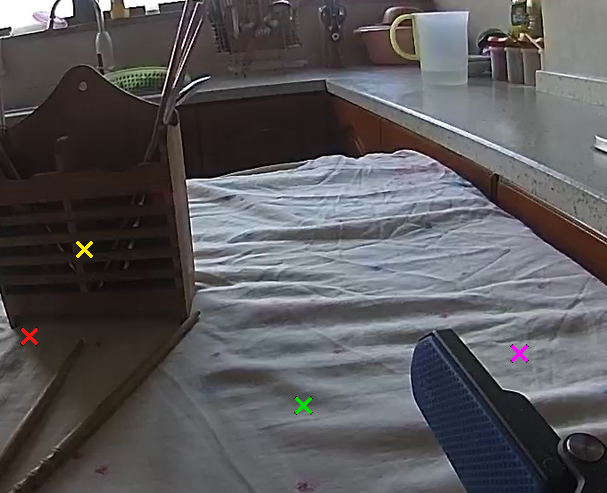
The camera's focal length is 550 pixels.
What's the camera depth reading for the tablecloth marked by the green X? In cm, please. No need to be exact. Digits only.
30
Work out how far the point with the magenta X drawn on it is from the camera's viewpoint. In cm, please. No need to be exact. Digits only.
32
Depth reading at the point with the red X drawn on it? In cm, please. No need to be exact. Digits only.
36
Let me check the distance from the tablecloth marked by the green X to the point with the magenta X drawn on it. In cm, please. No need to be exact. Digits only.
14
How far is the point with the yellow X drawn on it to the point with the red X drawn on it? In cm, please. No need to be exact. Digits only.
8
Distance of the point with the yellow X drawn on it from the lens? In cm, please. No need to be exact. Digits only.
36
